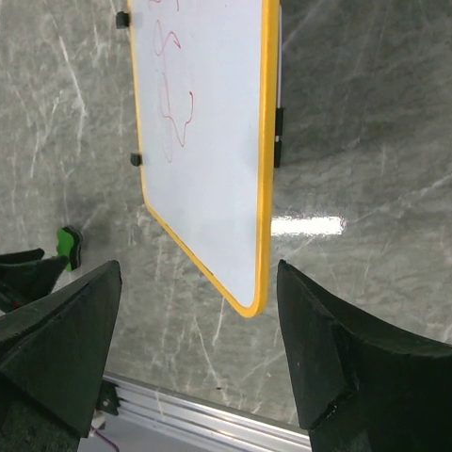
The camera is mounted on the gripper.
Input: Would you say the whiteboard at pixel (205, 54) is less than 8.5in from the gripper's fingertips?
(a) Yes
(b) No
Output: a
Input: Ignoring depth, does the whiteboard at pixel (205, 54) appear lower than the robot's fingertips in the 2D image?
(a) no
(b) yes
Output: a
